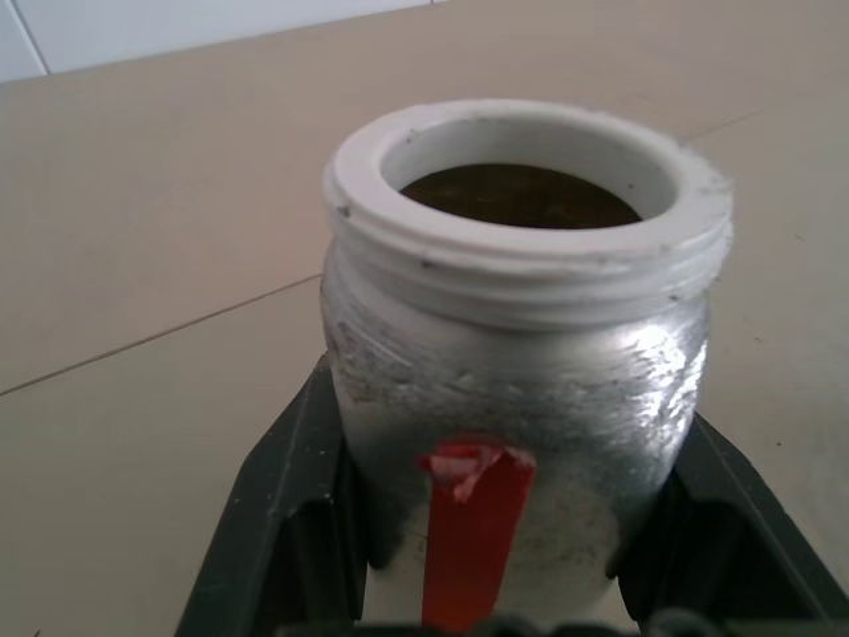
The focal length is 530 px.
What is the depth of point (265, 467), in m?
0.062
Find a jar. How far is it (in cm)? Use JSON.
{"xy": [555, 344], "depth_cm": 5.0}
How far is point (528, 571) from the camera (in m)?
0.062
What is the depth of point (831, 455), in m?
0.144
